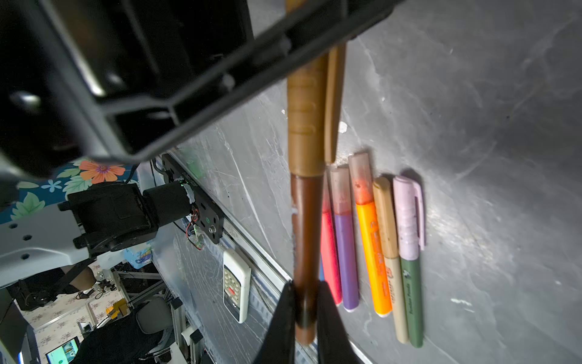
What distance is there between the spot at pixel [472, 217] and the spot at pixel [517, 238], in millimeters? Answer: I'd say 23 mm.
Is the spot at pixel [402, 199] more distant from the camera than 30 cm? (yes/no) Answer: no
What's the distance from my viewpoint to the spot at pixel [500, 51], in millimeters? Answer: Around 102 mm.
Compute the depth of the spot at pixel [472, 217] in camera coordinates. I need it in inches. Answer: Approximately 5.0 in.
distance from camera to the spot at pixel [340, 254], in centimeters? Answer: The camera is 18.3 cm from the spot at pixel [340, 254].
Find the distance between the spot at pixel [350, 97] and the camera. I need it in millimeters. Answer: 155 mm or so.
